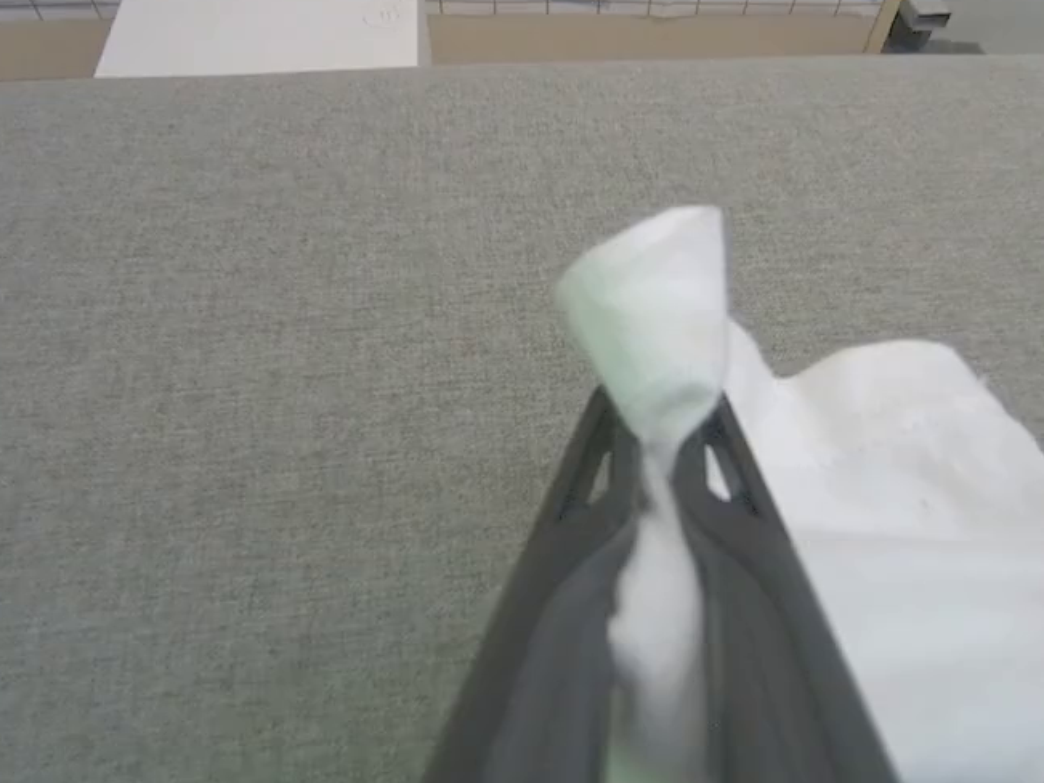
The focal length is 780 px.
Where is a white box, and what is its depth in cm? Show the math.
Position in the image: (263, 7)
Edge pixels: (119, 7), (426, 1)
Span in pixels = sqrt((426 - 119)**2 + (7 - 1)**2) = 307 px
Physical span ~ 23.1 cm
Depth = focal length * physical span / span in pixels = 780 * 23.1 / 307 = 58.7 cm
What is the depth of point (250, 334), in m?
0.171
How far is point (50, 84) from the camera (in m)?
0.223
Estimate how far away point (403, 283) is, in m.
0.183
